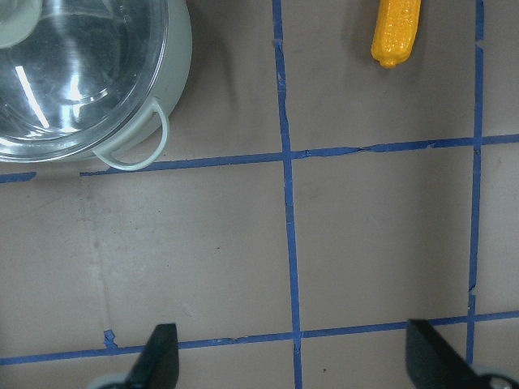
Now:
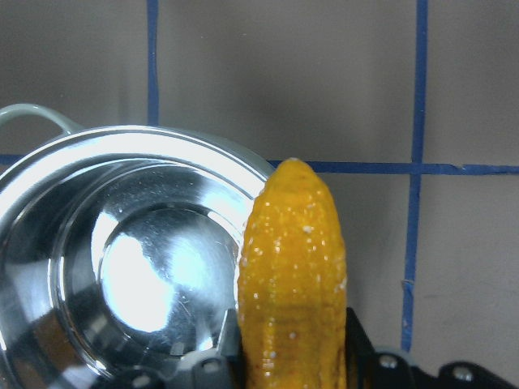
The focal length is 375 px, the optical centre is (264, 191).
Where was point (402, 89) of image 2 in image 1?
out of view
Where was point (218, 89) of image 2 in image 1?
out of view
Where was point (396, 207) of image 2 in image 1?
out of view
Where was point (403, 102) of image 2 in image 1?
out of view
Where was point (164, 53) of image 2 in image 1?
out of view
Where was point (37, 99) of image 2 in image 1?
out of view
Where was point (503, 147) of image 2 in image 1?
out of view
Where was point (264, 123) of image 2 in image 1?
out of view
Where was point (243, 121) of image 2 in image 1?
out of view
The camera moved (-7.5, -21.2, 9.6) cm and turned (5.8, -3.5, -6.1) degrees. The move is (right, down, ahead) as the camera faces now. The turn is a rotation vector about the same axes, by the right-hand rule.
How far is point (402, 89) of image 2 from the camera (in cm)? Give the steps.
In image 1: out of view, so can't triangulate
Depth: about 33.8 cm
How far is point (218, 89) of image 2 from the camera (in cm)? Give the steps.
In image 1: out of view, so can't triangulate
Depth: about 34.3 cm
